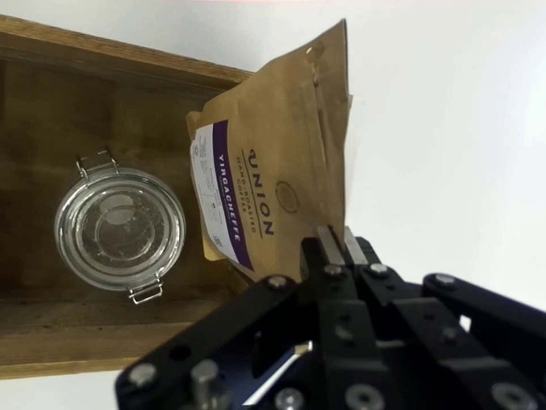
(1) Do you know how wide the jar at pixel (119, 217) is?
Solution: Roughly 9.3 centimetres.
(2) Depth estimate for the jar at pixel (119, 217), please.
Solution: Roughly 29.1 centimetres.
